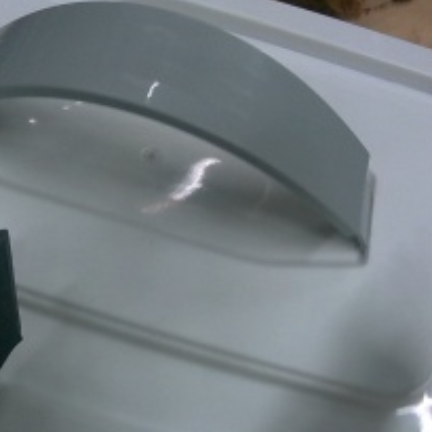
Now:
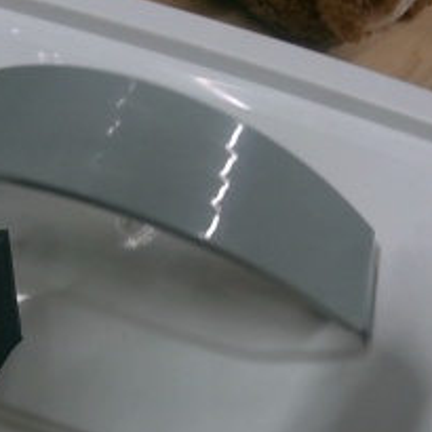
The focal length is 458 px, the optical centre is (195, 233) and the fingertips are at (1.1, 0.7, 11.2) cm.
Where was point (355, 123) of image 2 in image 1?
[353, 78]
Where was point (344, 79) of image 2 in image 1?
[344, 36]
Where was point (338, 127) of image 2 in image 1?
[337, 82]
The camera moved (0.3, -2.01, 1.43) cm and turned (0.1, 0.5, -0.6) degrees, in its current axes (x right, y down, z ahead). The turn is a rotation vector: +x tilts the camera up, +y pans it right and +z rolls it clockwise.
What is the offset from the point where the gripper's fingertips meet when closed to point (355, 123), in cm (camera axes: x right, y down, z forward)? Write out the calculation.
Match in image 1: (353, 78)
Lens distortion: small
Corrected for the turn = (353, 78) rotated by (-0.1, -0.5, 0.6) degrees = (350, 81)
Disparity in y = 81 - 123 = -42 px
Pixels from centre = 81 - 233 = -152 px
Depth = (focal length * move down - pixels from centre * move ahead) / disparity = (458 * (-2.01) - (-152) * 1.43) / (-42) = (-920.58 - (-217.36)) / (-42) = -703.22 / (-42) = 16.7 cm
Right of the camera = (x - centre x) * depth / focal length = (355 - 195) * 16.7 / 458 = 5.8 cm
Down from the camera = (y - centre y) * depth / focal length = (123 - 233) * 16.7 / 458 = -4.0 cm
From the fingertips = (right, down, depth) - fingertips = (5.8, -4.0, 16.7) - (1.1, 0.7, 11.2) = (4.7, -4.7, 5.5) cm
Between the fingers? no
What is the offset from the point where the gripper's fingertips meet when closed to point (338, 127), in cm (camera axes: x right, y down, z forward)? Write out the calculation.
Match in image 1: (337, 82)
Lens distortion: small
Corrected for the turn = (337, 82) rotated by (-0.1, -0.5, 0.6) degrees = (334, 85)
Disparity in y = 85 - 127 = -42 px
Pixels from centre = 85 - 233 = -148 px
Depth = (focal length * move down - pixels from centre * move ahead) / disparity = (458 * (-2.01) - (-148) * 1.43) / (-42) = (-920.58 - (-211.64)) / (-42) = -708.94 / (-42) = 16.9 cm
Right of the camera = (x - centre x) * depth / focal length = (338 - 195) * 16.9 / 458 = 5.3 cm
Down from the camera = (y - centre y) * depth / focal length = (127 - 233) * 16.9 / 458 = -3.9 cm
From the fingertips = (right, down, depth) - fingertips = (5.3, -3.9, 16.9) - (1.1, 0.7, 11.2) = (4.2, -4.6, 5.7) cm
Between the fingers? no
